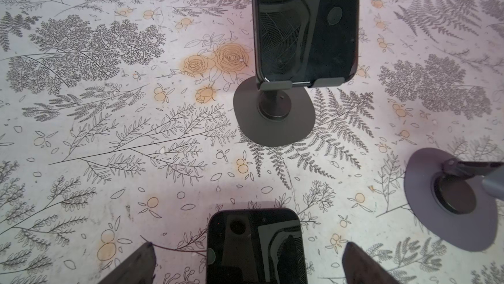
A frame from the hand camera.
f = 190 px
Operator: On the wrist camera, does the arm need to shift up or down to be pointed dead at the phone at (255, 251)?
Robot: down
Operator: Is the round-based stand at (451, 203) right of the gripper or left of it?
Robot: right
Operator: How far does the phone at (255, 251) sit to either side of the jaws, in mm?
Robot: right 3
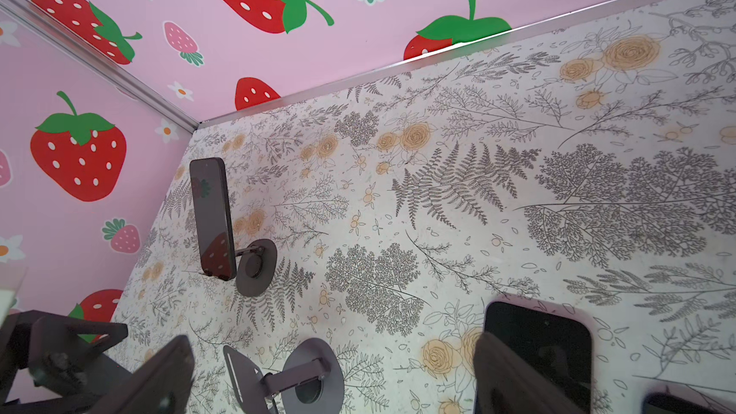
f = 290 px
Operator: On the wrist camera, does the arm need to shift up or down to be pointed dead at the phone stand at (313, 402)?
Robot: down
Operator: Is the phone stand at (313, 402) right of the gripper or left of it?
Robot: left
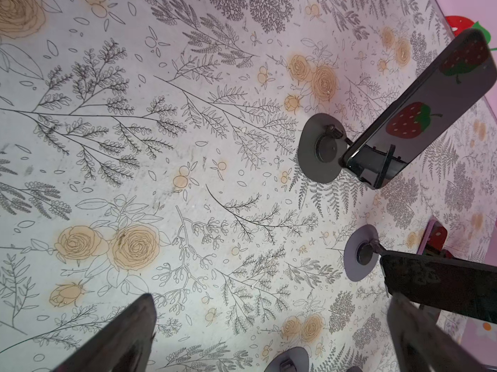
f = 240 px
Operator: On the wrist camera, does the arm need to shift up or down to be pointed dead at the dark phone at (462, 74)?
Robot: up
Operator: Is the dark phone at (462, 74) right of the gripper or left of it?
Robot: right
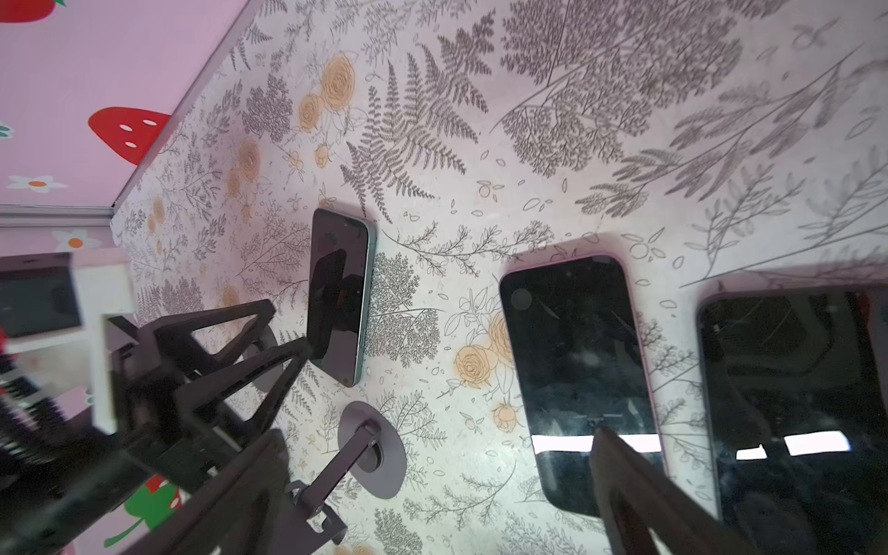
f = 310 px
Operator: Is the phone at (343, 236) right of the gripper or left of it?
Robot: left
